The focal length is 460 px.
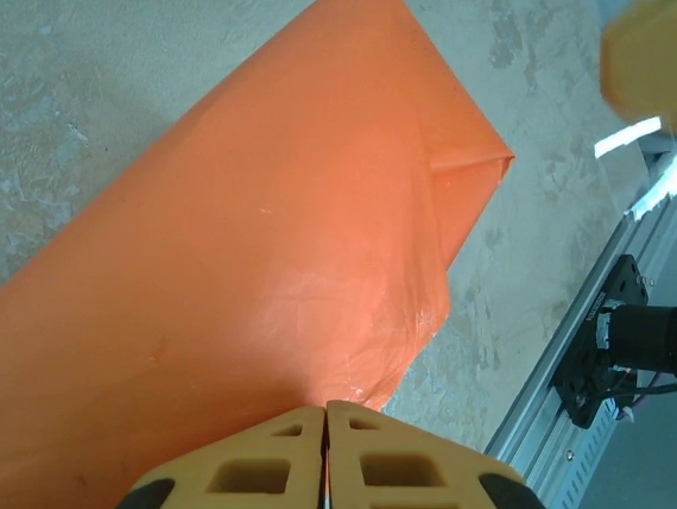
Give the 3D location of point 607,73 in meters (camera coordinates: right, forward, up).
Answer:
(0.059, 0.103, 0.040)

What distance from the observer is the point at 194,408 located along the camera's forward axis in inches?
3.09

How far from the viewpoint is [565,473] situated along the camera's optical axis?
436 millimetres

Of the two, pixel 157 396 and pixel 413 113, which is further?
pixel 413 113

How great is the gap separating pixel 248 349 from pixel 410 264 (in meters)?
0.043

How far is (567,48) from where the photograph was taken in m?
0.483

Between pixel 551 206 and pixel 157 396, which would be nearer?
pixel 157 396

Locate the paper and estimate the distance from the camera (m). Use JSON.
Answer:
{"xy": [241, 269], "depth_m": 0.083}

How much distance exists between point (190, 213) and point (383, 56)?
58mm

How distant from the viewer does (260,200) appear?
0.282 feet

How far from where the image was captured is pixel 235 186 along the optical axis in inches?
3.30

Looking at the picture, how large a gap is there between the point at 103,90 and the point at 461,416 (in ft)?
1.041

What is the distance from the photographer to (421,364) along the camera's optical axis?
12.99 inches

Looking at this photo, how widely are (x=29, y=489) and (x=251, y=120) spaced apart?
0.070 meters

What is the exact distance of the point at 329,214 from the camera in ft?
0.307

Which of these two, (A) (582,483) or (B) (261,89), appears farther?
(A) (582,483)

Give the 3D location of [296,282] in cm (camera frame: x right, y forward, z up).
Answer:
(-0.8, 8.9, -0.5)

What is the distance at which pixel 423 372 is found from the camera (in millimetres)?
330
